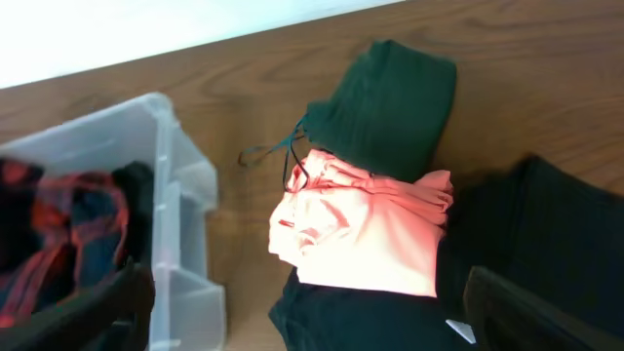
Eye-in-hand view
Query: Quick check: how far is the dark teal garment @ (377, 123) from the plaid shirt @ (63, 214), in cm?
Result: 36.2
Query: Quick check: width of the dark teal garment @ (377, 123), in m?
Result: 0.129
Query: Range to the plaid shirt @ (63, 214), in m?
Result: 0.347
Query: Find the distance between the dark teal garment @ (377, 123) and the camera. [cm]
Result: 34.9
